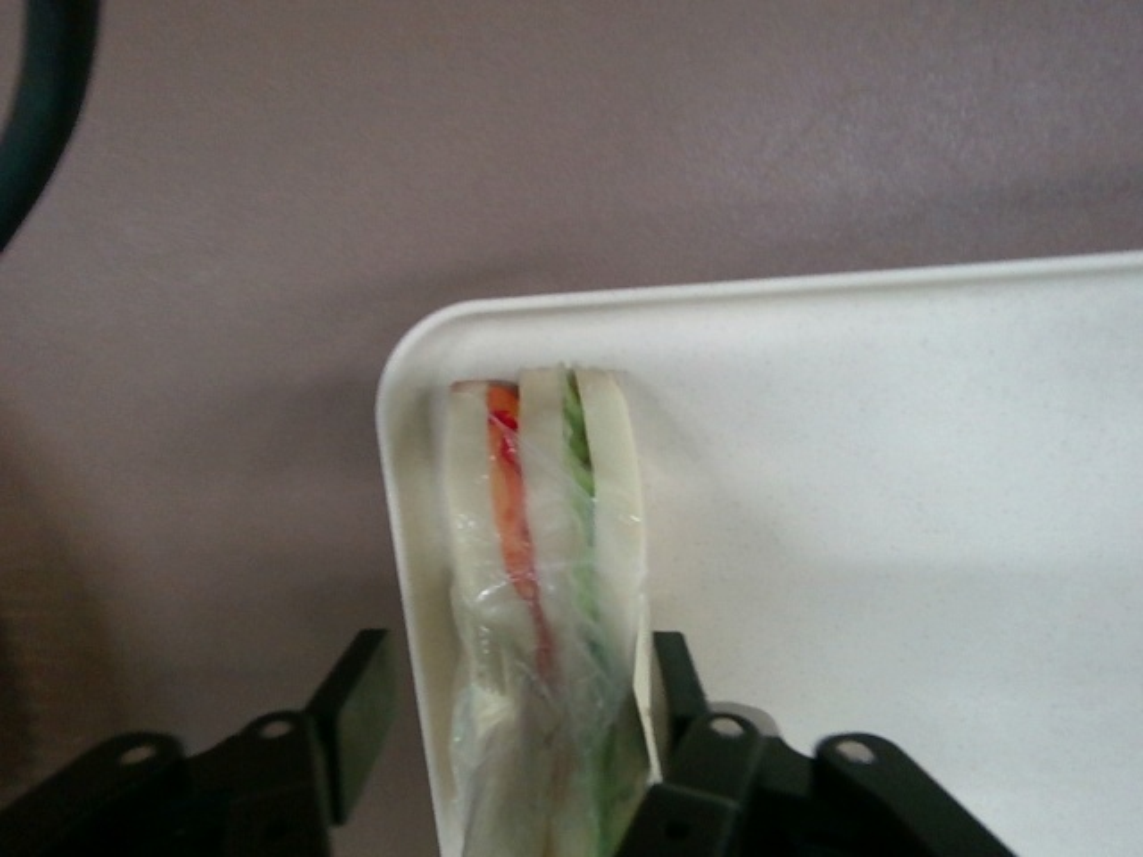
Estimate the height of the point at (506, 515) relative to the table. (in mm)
42 mm
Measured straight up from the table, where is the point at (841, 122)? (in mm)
0 mm
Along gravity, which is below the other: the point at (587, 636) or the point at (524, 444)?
the point at (524, 444)
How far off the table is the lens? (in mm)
198 mm
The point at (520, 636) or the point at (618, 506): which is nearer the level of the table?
the point at (618, 506)
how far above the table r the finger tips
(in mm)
55 mm
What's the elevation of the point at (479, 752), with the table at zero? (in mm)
71 mm
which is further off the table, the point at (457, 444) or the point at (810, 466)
the point at (457, 444)
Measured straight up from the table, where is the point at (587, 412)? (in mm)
22 mm
